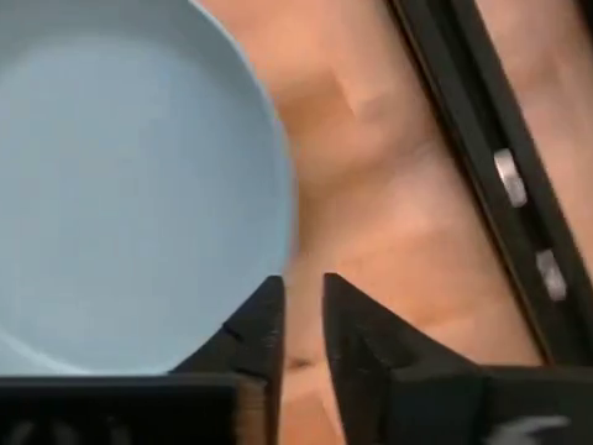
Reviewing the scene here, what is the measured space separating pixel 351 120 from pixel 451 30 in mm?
48

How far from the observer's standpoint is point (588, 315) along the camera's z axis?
160 mm

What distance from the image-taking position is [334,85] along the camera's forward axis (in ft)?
0.55

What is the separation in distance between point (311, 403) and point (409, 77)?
0.15 metres

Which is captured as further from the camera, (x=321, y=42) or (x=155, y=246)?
(x=155, y=246)

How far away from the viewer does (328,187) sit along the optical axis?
0.576 ft

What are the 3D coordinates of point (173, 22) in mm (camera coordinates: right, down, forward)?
(-54, -87, 172)

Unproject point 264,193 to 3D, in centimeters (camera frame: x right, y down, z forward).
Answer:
(-1.4, -1.3, 17.9)

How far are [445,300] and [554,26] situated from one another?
0.11 metres

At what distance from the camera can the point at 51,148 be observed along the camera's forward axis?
186 mm

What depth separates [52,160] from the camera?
0.613 feet

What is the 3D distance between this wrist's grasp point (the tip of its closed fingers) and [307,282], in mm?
74

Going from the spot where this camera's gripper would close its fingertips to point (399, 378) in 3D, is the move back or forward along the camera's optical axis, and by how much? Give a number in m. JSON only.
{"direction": "back", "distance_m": 0.051}

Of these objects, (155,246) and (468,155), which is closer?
(468,155)

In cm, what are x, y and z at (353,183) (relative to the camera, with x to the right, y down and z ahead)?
(2.4, -1.7, 17.3)

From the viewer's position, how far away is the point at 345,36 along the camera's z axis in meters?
0.16

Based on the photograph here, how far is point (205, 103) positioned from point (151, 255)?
77mm

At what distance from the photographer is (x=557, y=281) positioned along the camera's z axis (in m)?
0.16

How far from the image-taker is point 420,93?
0.537ft

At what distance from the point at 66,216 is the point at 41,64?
73mm

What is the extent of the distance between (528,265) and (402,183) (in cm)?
5.7

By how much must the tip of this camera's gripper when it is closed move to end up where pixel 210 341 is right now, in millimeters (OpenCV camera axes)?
(-17, 1, -42)

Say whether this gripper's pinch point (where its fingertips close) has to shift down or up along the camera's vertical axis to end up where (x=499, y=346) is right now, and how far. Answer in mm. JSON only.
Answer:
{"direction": "down", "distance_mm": 34}

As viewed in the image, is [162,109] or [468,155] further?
[162,109]

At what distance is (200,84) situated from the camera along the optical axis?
0.17 m
